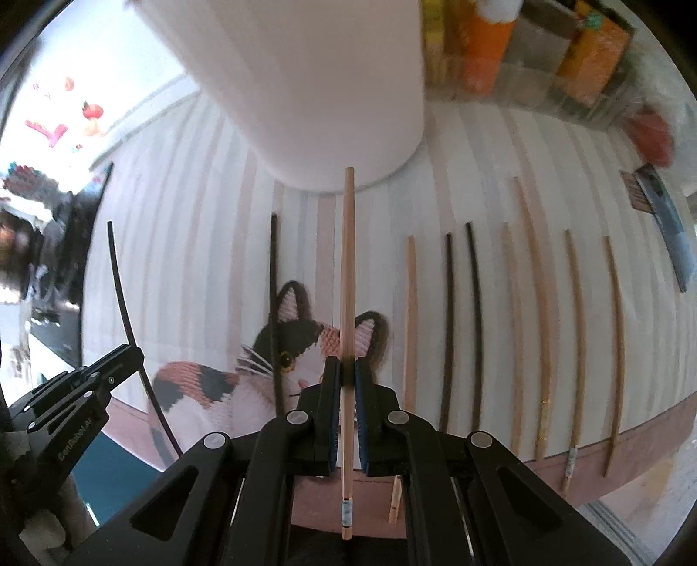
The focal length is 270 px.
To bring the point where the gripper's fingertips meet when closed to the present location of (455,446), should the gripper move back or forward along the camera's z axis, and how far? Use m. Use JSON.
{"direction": "back", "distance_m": 0.063}

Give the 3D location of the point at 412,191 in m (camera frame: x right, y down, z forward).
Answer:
(0.048, -0.081, 0.190)

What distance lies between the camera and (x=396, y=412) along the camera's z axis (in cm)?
7.9

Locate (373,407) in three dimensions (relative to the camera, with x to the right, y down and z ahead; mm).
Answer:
(8, 36, 82)

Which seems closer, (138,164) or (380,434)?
(380,434)

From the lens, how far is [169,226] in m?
0.20

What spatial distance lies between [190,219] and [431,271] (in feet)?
0.67

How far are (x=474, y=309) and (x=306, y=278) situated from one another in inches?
4.76

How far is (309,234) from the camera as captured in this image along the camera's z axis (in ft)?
0.64

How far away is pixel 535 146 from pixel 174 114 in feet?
1.32

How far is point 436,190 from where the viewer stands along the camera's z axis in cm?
18.6

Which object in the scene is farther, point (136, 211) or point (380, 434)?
point (136, 211)

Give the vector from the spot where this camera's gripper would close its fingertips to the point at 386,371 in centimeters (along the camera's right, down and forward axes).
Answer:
(2.3, 1.4, 4.7)

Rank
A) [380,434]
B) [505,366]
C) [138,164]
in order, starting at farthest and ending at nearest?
[138,164] > [505,366] > [380,434]

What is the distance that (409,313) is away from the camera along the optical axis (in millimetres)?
177

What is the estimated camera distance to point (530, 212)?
0.561ft

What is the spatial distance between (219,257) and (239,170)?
81 millimetres

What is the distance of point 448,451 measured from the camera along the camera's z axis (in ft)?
0.21

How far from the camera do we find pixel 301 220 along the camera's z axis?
197mm

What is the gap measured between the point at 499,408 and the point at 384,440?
13.3 cm

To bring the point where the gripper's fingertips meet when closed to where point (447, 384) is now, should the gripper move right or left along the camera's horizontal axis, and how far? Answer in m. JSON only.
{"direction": "right", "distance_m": 0.064}

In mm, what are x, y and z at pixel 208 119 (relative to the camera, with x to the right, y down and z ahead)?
(-152, -191, 211)

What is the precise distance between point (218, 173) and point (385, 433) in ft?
0.78

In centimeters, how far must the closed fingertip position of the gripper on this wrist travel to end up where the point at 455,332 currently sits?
8.1

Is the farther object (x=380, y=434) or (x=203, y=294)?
(x=203, y=294)

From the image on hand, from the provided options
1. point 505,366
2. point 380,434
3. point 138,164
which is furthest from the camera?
point 138,164

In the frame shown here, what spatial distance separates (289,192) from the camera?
201mm
